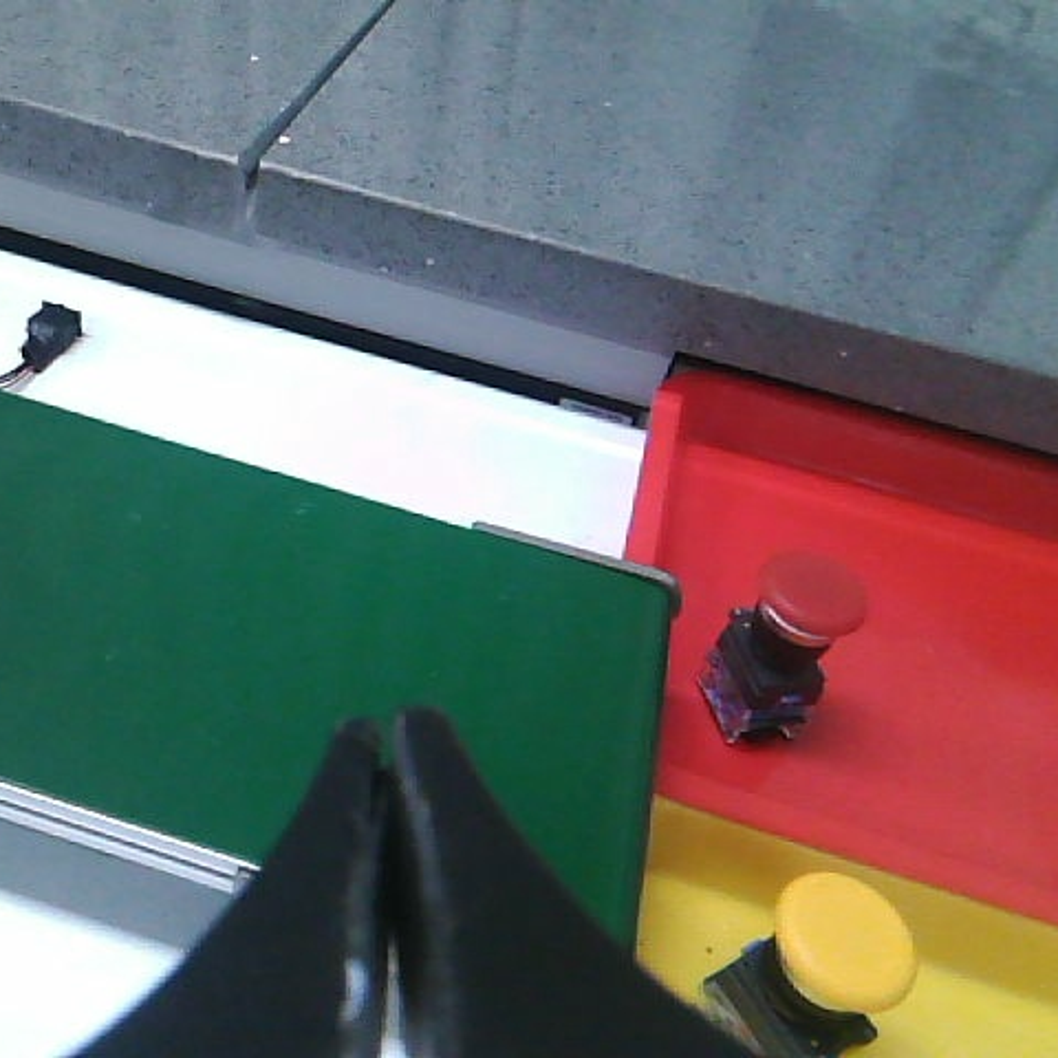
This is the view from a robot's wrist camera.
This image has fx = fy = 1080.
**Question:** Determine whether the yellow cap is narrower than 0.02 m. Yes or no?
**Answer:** no

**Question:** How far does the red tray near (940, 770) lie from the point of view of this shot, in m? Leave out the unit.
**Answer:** 0.43

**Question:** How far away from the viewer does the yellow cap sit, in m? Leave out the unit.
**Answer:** 0.30

